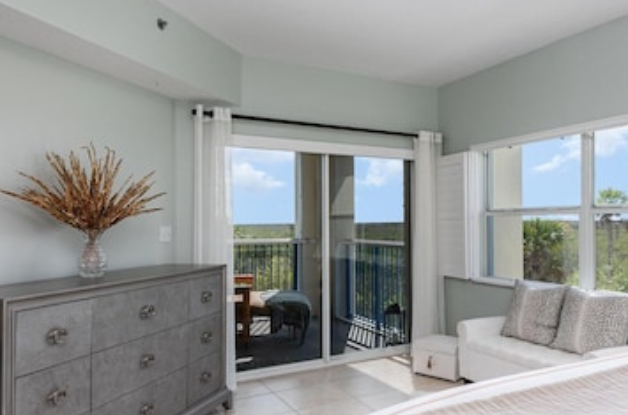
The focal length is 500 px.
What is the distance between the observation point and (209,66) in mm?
3770

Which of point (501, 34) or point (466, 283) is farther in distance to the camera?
point (466, 283)

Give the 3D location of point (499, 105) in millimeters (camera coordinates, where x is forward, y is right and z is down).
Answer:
(4187, 1618, -890)

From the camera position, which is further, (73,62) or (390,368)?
(390,368)

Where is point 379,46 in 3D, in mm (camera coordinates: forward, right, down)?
(3888, 525, -1251)

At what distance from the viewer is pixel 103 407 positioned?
8.43ft

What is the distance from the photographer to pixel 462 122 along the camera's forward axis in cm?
465

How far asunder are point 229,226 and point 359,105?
167 centimetres

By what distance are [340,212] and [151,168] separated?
1.67m

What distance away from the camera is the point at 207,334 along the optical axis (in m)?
3.40

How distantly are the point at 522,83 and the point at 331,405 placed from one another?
2.92 meters

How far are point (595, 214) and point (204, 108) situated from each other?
305 cm

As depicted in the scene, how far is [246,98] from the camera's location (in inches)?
167

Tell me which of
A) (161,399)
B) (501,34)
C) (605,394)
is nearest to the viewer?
(605,394)

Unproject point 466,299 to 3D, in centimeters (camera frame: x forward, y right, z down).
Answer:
(456, 144, 86)

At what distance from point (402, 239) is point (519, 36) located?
7.20ft

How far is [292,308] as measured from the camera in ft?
14.8

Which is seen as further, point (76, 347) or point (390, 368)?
point (390, 368)

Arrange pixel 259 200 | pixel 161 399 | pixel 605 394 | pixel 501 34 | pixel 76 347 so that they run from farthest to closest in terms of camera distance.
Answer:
pixel 259 200 > pixel 501 34 > pixel 161 399 > pixel 76 347 > pixel 605 394

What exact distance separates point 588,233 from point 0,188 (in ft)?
11.9

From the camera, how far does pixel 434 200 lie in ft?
15.8

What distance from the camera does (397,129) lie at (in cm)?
482

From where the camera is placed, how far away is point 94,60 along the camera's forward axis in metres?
3.10
